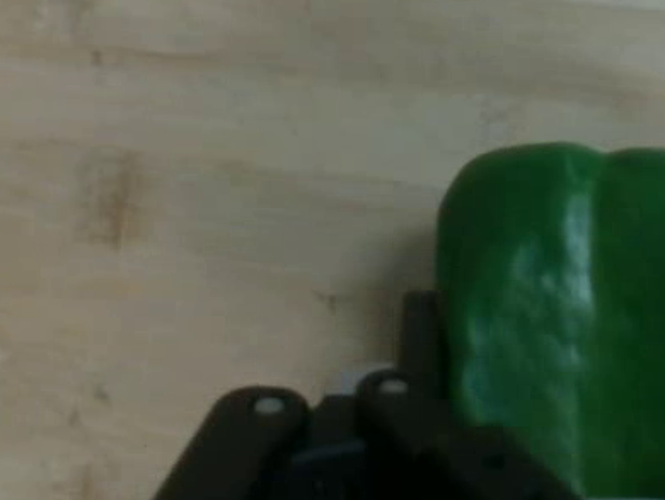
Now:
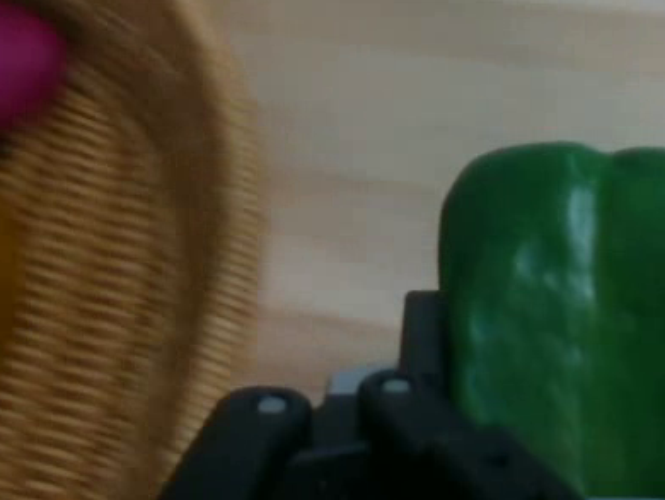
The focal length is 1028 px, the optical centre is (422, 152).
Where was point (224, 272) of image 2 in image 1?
out of view
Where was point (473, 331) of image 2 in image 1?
moved
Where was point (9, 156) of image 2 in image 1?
out of view
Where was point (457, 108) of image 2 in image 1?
out of view
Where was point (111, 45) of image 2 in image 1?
out of view
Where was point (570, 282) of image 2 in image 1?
moved
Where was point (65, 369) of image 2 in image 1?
out of view
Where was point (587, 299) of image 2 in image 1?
moved
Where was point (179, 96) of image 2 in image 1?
out of view
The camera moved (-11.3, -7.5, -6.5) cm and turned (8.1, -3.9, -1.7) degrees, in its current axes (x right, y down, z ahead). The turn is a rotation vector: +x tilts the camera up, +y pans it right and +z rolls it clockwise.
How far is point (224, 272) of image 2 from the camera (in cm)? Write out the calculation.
Same point in image 1: out of view, so can't triangulate
Depth by eye ≈ 27.5 cm
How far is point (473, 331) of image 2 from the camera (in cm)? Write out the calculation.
Same point in image 1: it moved, so can't triangulate
Depth by eye ≈ 15.1 cm
